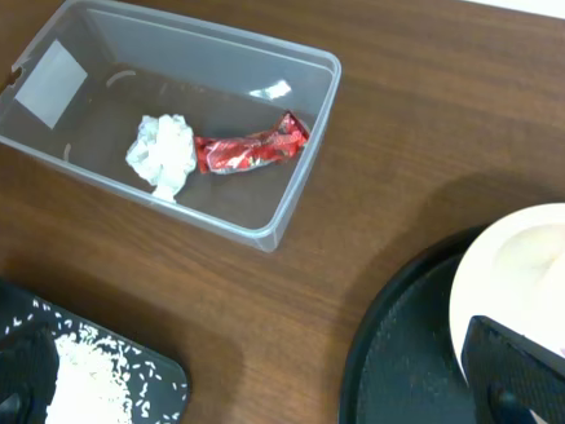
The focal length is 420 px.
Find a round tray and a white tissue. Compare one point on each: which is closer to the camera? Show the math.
Round tray: pixel (405, 385), depth ~ 35.4 cm
White tissue: pixel (160, 158), depth ~ 43.3 cm
Comparison: 35.4 < 43.3
Answer: round tray
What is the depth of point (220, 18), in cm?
54.9
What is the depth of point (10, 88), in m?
0.418
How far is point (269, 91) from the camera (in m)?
0.460
